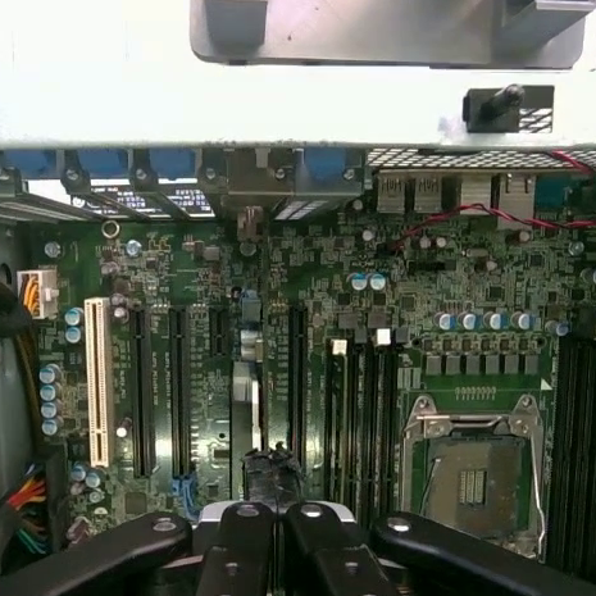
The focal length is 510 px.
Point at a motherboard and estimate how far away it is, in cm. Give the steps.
Pixel: (371, 349)
Opposite edges: (41, 373), (577, 367)
Apparent size = √((577 - 41)² + (373 - 367)²) = 536 px
Real size ≈ 28.1 cm
Distance = focal length × real size / apparent size = 510 × 28.1 / 536 = 26.7 cm
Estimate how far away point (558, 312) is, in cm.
26.3
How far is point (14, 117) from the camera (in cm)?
10.7
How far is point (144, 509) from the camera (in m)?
0.272
